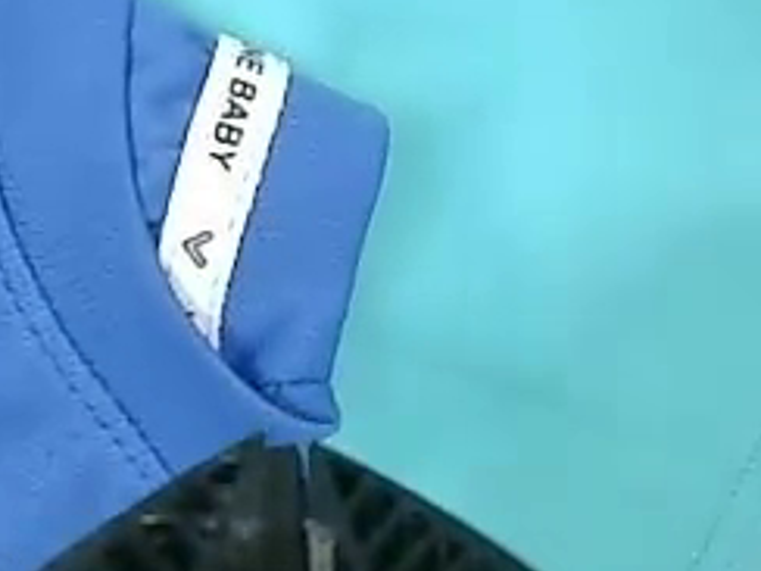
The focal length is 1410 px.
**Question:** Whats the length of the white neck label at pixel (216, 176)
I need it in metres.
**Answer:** 0.037

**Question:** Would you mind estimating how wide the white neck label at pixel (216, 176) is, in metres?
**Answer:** 0.011

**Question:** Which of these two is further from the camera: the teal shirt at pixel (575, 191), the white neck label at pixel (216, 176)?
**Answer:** teal shirt

